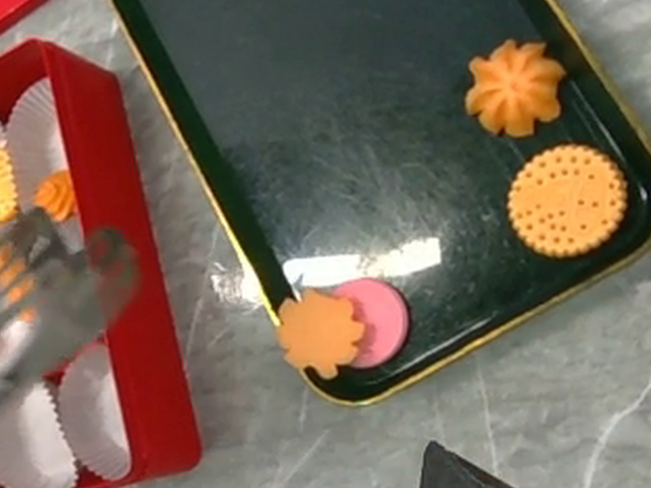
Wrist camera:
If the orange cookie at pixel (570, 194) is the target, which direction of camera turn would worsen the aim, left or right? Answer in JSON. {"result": "left"}
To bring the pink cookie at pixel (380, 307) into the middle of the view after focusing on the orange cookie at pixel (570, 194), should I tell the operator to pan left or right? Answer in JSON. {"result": "left"}
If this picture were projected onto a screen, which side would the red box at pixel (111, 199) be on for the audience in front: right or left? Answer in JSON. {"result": "left"}
